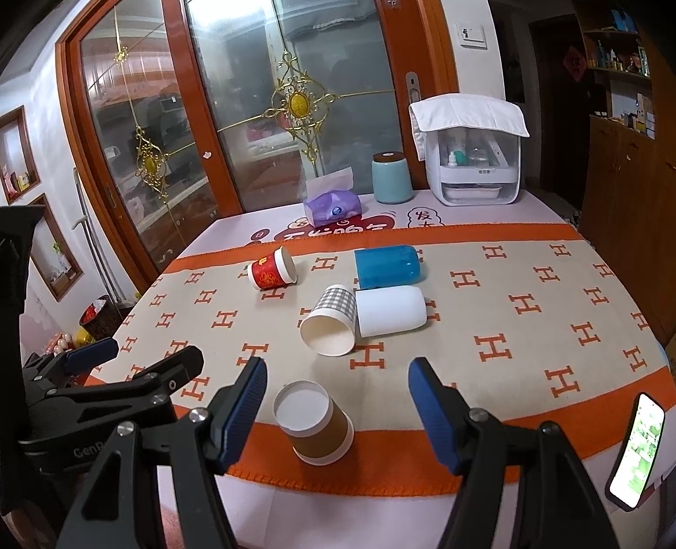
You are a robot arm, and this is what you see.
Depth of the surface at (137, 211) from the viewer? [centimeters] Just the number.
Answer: 107.8
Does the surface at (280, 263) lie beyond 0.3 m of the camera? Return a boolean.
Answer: True
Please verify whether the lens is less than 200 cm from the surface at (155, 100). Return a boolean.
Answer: True
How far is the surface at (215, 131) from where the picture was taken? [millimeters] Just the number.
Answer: 756
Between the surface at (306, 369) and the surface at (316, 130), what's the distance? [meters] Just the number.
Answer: 0.719
